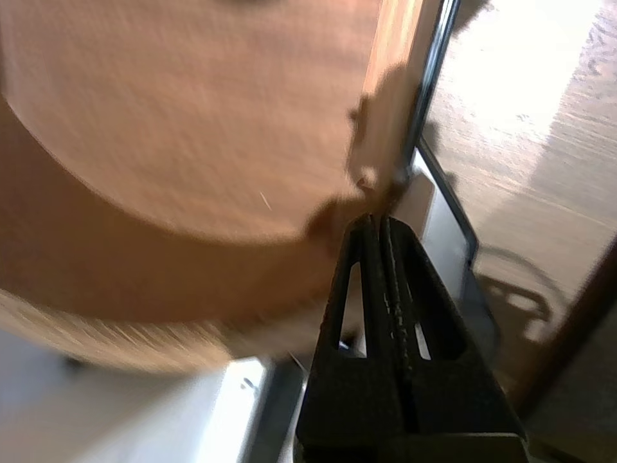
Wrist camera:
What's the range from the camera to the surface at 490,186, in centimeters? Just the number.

65.4

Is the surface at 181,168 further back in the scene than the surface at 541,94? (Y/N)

N

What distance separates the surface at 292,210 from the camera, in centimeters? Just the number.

22.5

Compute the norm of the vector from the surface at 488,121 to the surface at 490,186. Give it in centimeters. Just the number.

10.3

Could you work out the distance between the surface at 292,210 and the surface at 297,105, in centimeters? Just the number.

5.5

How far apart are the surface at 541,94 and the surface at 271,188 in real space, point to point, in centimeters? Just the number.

54.2

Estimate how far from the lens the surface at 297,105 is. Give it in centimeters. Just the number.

21.5

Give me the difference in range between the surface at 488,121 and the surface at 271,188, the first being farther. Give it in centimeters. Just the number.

39.8

